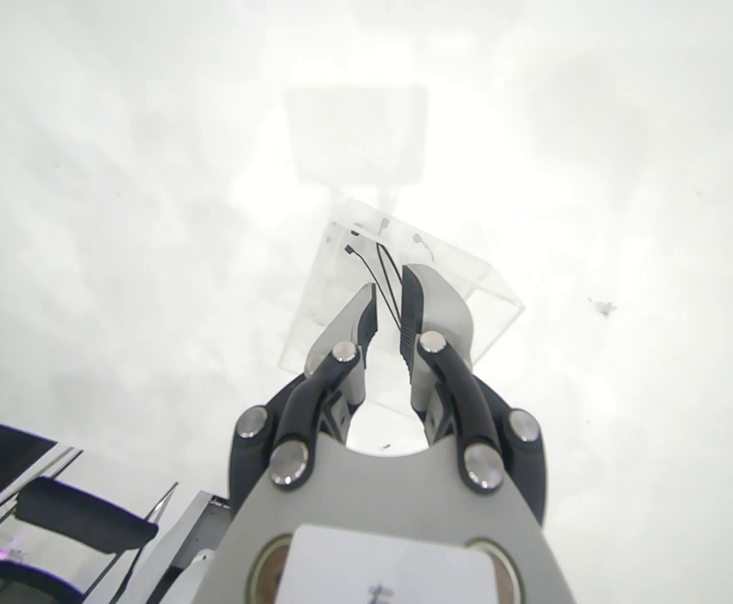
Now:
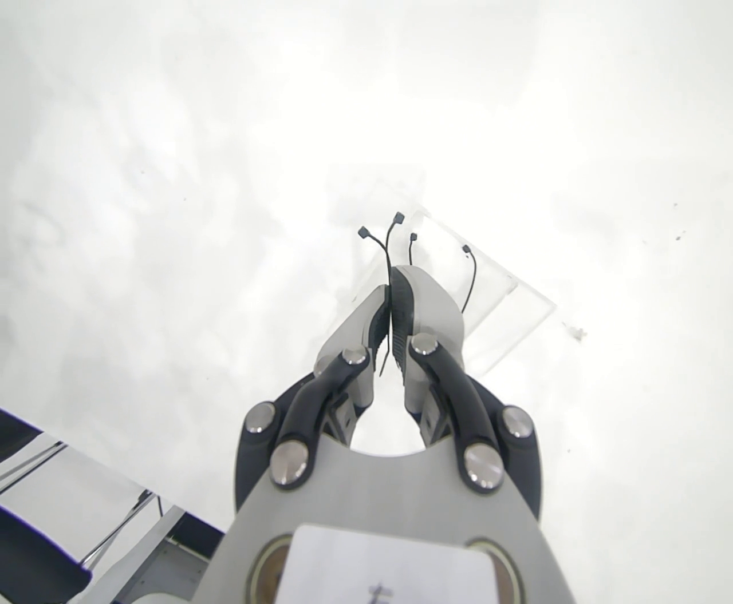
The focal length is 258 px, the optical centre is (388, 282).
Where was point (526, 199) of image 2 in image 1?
[548, 148]
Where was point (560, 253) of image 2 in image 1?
[590, 214]
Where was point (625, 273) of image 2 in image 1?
[670, 232]
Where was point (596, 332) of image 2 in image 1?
[628, 304]
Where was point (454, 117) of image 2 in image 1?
[447, 34]
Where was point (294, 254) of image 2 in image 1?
[264, 247]
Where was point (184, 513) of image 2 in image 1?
hidden
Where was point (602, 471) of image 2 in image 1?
[622, 437]
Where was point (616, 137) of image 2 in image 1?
[675, 45]
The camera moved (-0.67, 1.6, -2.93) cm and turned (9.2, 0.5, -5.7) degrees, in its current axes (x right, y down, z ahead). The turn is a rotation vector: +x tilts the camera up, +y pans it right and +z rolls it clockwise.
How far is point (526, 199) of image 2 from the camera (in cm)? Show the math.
Same point in image 1: (548, 148)
Lens distortion: small
Corrected for the turn = (548, 148) rotated by (-9.2, -0.5, 5.7) degrees = (545, 212)
Parallax in x = 545 − 526 = 19 px
Pixels from centre = 545 − 388 = 157 px
Depth = (focal length × move right − pixels from centre × move ahead) ÷ parallax = (258 × (-0.67) − 157 × (-2.93)) ÷ 19 = (-172.86 − (-460.01)) ÷ 19 = 287.15 ÷ 19 = 15.1 cm
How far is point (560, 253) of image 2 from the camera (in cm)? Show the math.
Same point in image 1: (590, 214)
Lens distortion: small
Corrected for the turn = (590, 214) rotated by (-9.2, -0.5, 5.7) degrees = (585, 277)
Parallax in x = 585 − 560 = 25 px
Pixels from centre = 585 − 388 = 197 px
Depth = (focal length × move right − pixels from centre × move ahead) ÷ parallax = (258 × (-0.67) − 197 × (-2.93)) ÷ 25 = (-172.86 − (-577.21)) ÷ 25 = 404.35 ÷ 25 = 16.2 cm
